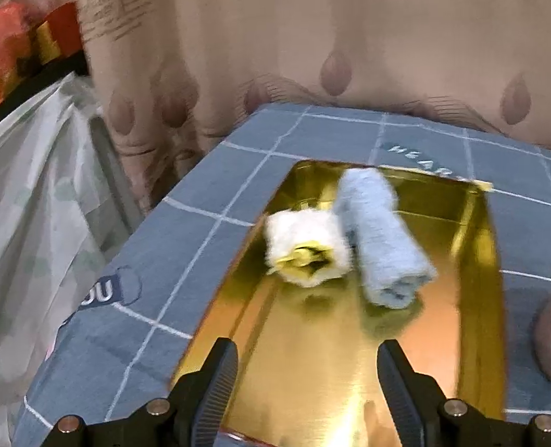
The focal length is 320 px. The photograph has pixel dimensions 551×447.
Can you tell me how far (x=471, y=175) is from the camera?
32.5 centimetres

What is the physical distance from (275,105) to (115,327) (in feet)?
1.368

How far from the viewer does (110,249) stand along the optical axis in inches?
27.11

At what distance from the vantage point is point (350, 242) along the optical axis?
24.6 centimetres

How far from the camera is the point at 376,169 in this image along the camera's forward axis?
0.269m

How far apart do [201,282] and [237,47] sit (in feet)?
1.330

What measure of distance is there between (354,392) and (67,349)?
9.19 inches

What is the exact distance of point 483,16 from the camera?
299mm

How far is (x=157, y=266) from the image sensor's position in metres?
0.277

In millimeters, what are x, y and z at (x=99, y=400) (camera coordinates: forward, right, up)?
(186, -137, -127)

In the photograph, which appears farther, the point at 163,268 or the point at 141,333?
the point at 163,268

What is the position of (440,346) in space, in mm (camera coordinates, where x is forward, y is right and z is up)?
(187, 114, -84)

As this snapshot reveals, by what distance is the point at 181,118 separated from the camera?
64.4 cm

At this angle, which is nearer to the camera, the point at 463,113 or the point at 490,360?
the point at 490,360

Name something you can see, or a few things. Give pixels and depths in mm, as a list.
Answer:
- shiny gold rectangular tray (478, 316): 181 mm
- yellow core (303, 250): 212 mm
- rolled pale-blue terry towel (382, 238): 209 mm

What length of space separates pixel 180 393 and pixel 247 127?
42.0cm

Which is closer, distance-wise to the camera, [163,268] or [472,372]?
[472,372]

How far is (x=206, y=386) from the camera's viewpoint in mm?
82
